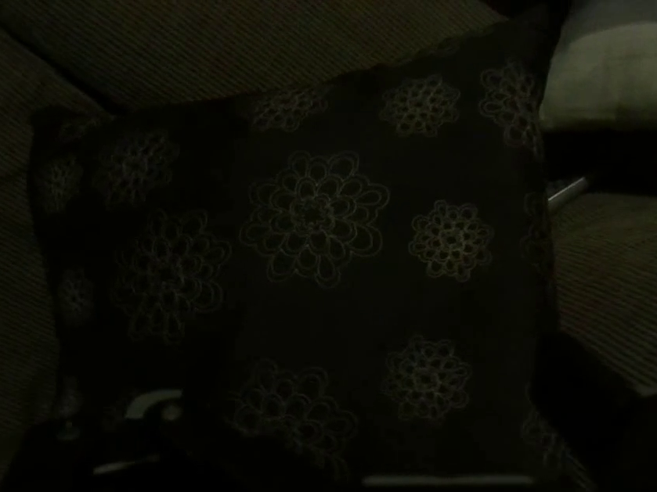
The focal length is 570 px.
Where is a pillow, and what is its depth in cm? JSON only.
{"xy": [291, 233], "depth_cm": 38.8}
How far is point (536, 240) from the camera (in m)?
0.374
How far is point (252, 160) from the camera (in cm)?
40.9
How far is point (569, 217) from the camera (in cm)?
56.8
